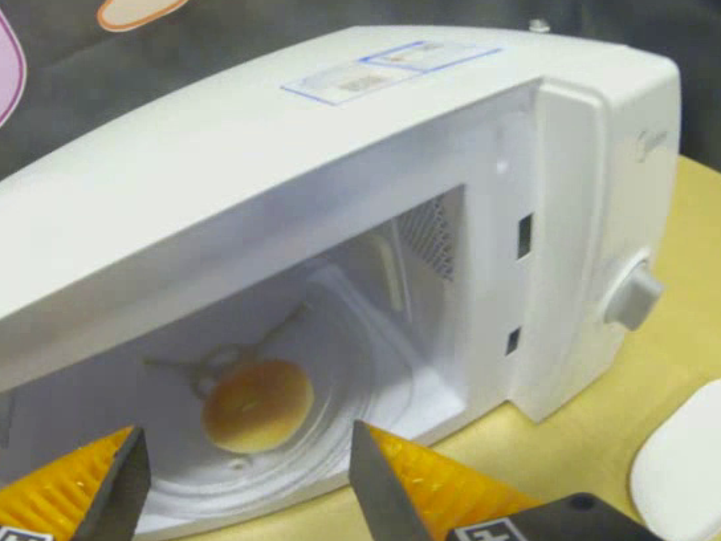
Would you say point 330,321 sits under 50 centimeters away from the camera? True or false? Answer: true
What's the camera depth reading for point 4,435, in cm? No need to be exact. Answer: 17 centimeters
So how far away from us is point 500,378 in this picture, in cm? No need to be exact. Answer: 25 centimeters
Guess how far point 423,139 is from the lens. (in cm) No need to be exact. Answer: 12 centimeters
Measure how far point 423,139 and point 130,20 are from each other. (in cm) No need to be exact. Answer: 45 centimeters
I'd like the distance from the camera to point 17,325. (in cm) No need to be exact. Answer: 9 centimeters
How far are point 17,325 and point 330,321 from each other, in cm? No need to be exact. Answer: 26 centimeters
